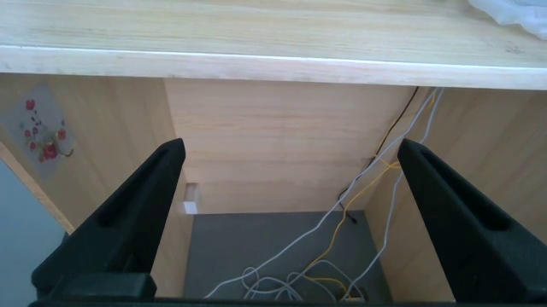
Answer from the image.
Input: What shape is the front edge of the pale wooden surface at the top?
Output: Long and straight
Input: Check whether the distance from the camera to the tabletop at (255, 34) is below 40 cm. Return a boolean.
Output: True
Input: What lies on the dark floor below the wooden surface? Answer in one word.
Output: Cables
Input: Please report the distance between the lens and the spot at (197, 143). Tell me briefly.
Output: Roughly 81.2 cm from the viewpoint.
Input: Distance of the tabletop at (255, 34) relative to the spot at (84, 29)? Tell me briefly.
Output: My estimate is 12.6 cm.
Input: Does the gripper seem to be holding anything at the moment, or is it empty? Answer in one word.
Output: Empty
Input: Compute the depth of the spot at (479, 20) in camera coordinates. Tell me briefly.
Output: Looks like 26.7 cm.
